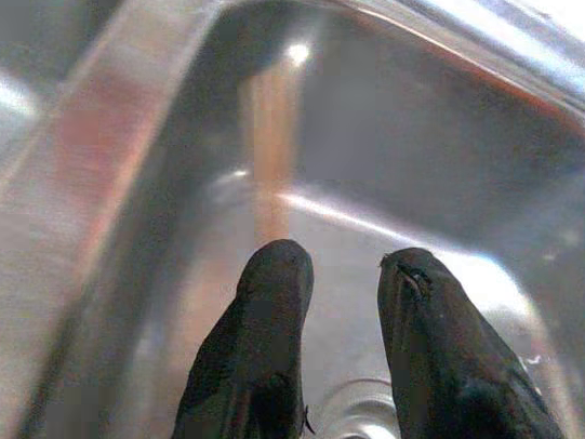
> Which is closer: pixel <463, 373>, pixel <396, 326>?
pixel <463, 373>
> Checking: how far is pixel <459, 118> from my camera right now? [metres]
approx. 0.272 meters
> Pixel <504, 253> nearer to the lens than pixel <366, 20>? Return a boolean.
false
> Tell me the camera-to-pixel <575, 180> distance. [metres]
approx. 0.296 meters
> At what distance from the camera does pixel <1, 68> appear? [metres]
approx. 0.280 meters
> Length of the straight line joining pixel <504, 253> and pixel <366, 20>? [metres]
approx. 0.227 meters
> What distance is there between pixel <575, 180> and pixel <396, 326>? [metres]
approx. 0.283 meters
